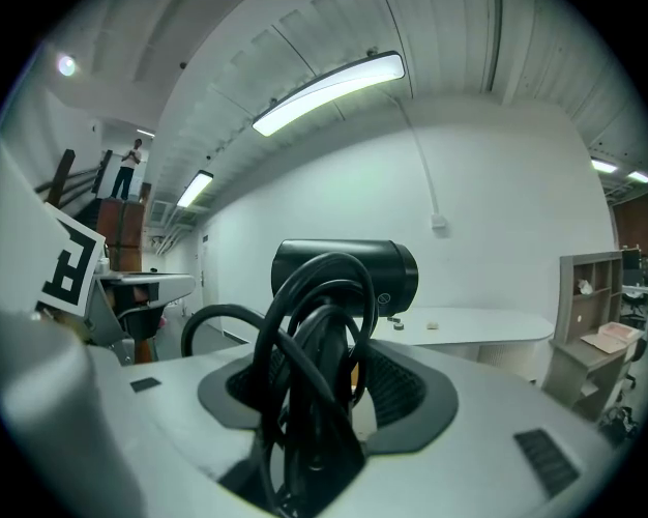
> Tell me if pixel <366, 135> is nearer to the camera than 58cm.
Nope.
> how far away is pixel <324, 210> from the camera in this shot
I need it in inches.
~54.2in.
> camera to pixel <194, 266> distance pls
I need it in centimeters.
~296.5cm.
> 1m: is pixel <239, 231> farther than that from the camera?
Yep.
